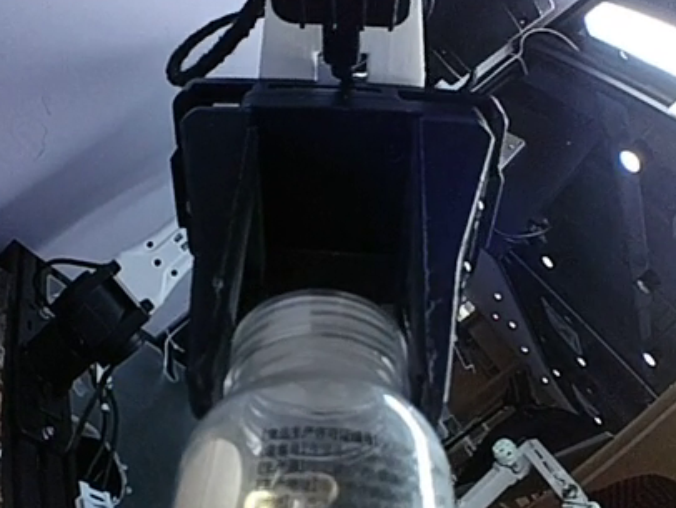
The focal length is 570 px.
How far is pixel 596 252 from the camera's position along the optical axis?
479.3 centimetres

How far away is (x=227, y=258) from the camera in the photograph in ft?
0.40

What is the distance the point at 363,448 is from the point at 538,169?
78.1cm

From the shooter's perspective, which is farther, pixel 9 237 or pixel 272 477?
pixel 9 237

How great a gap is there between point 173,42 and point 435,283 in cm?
60.0

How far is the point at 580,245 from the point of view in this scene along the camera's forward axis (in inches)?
194.93

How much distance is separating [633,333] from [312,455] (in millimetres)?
5604

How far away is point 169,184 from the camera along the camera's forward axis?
72.8 cm

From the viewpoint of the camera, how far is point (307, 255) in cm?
17.5

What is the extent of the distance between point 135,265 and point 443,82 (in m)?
0.36

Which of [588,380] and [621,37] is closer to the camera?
[621,37]

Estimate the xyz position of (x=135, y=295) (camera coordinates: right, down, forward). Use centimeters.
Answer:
(-18.1, 3.7, 49.0)

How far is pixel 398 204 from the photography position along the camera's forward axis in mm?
168

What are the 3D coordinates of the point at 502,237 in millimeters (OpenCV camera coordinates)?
(222, -23, 754)

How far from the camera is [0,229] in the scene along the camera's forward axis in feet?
2.13

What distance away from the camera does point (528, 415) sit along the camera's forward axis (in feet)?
9.14

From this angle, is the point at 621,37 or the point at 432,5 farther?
the point at 621,37
